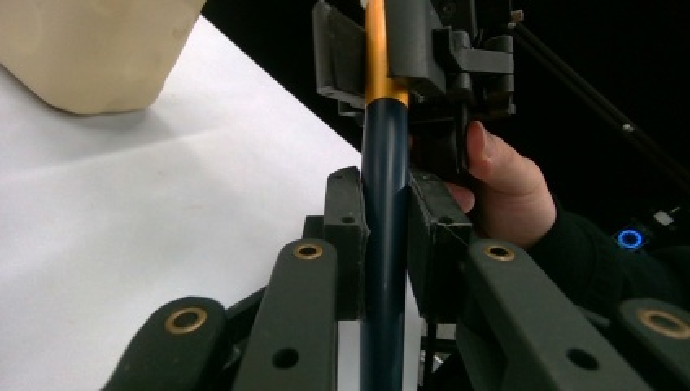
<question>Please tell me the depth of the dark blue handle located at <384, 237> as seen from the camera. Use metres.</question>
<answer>Roughly 0.092 metres.</answer>
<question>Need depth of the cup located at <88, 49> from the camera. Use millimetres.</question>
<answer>Roughly 197 millimetres.</answer>
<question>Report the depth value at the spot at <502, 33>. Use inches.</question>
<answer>Roughly 7.0 inches.</answer>
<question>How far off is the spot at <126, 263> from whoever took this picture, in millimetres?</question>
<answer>Roughly 178 millimetres.</answer>
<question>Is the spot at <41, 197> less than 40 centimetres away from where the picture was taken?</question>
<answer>Yep.</answer>
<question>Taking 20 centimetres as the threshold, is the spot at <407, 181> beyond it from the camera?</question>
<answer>Nope.</answer>
